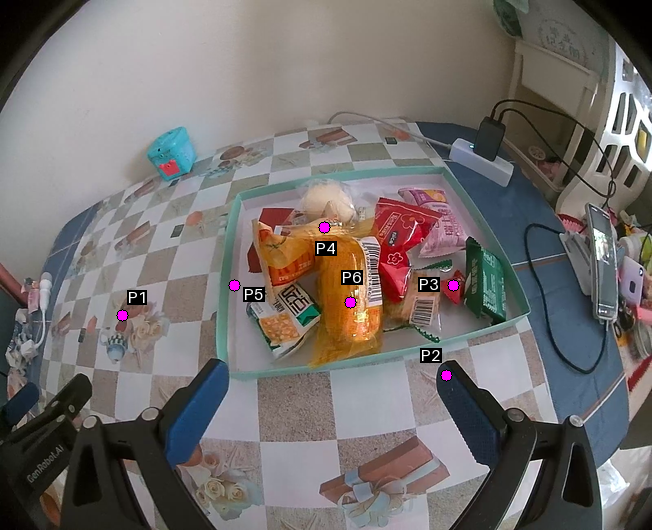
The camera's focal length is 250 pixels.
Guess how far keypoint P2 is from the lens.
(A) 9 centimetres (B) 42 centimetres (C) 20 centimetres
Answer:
(A)
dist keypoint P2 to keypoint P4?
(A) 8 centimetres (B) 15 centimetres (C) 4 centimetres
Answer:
(B)
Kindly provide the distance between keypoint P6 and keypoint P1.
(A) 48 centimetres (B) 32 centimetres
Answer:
(B)
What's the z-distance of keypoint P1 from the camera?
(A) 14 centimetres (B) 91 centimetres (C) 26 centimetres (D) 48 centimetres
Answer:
(C)
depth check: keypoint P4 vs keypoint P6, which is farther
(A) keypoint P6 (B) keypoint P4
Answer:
(B)
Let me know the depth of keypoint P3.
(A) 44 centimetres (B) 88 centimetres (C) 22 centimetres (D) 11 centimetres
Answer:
(C)
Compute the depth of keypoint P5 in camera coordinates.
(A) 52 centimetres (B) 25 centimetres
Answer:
(B)
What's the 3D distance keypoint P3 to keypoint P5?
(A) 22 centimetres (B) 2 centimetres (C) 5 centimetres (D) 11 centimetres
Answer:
(A)
